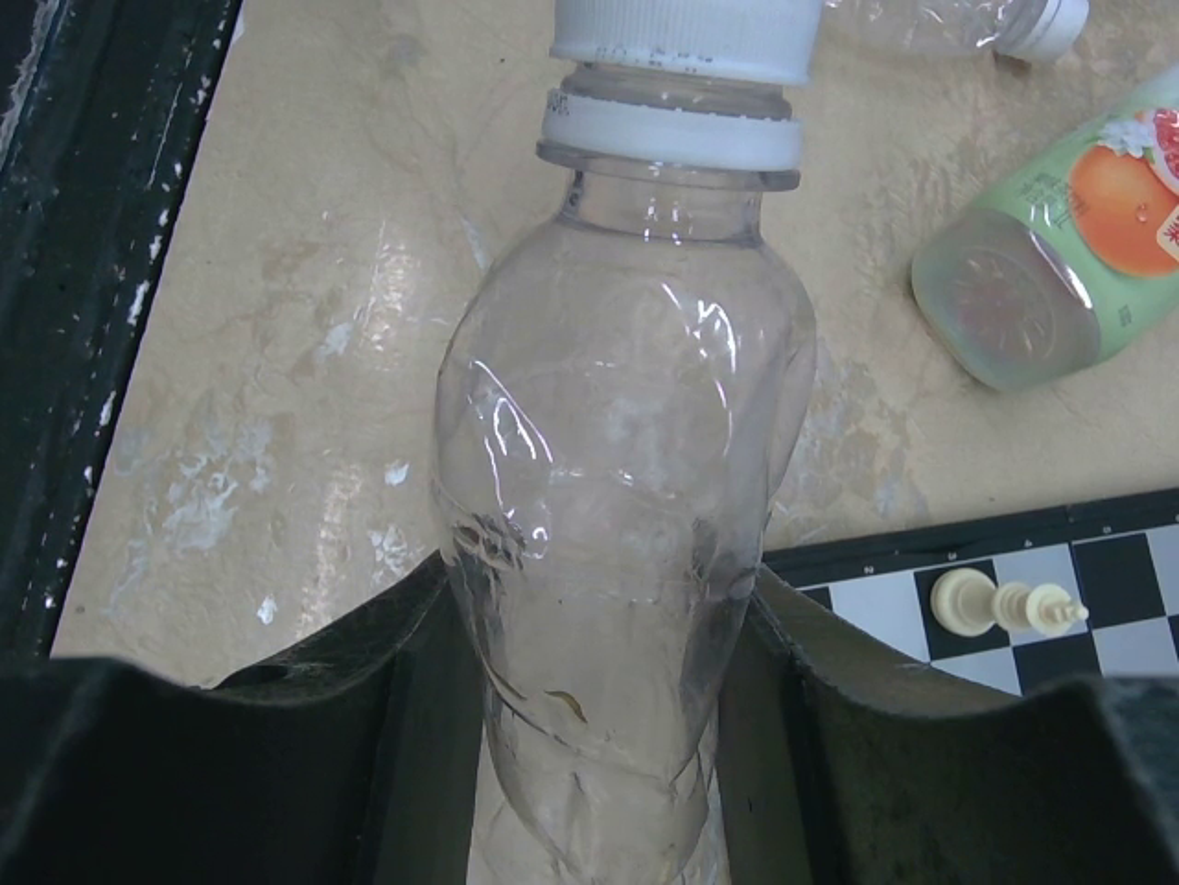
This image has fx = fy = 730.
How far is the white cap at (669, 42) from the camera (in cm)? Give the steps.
Real span ≈ 2.8 cm
Edge pixels: (555, 42), (813, 42)
Span in the image = 813 − 555 = 258 px
Distance = focal length × real span / span in the image = 730 × 2.8 / 258 = 7.9 cm
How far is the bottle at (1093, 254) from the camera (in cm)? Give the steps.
Real span ≈ 7.1 cm
Edge pixels: (1031, 163), (1144, 327)
Span in the image = √((1144 − 1031)² + (327 − 163)²) = 199 px
Distance = focal length × real span / span in the image = 730 × 7.1 / 199 = 26.0 cm
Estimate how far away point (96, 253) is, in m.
0.28
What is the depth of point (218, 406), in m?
0.28
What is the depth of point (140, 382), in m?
0.28
